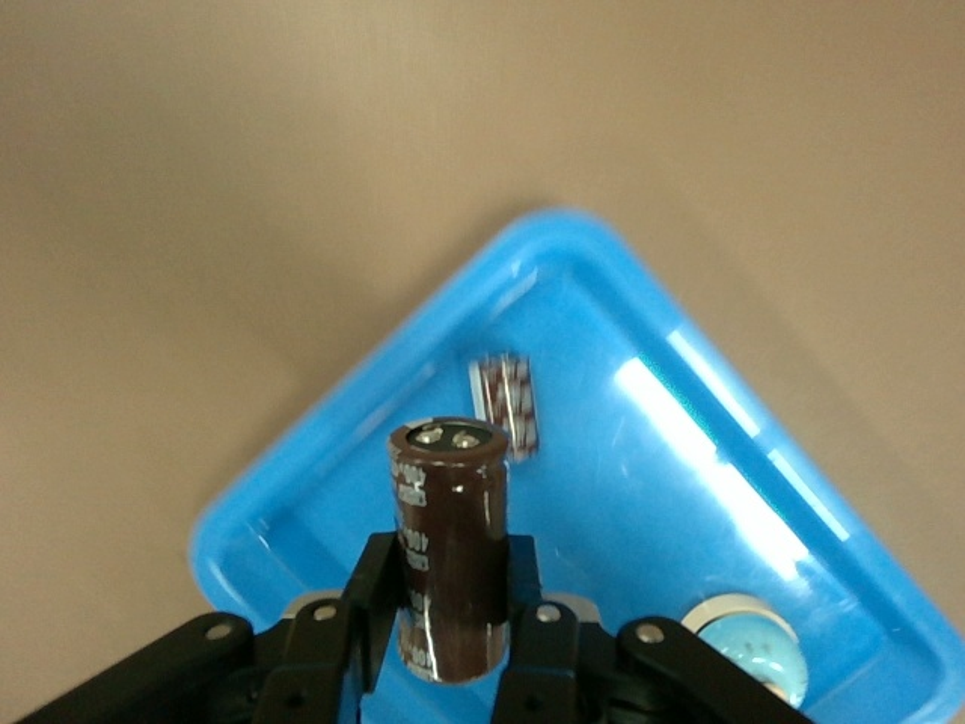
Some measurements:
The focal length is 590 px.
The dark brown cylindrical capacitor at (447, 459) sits 5.2 in from the camera.
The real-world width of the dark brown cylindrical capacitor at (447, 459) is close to 1.0 in.
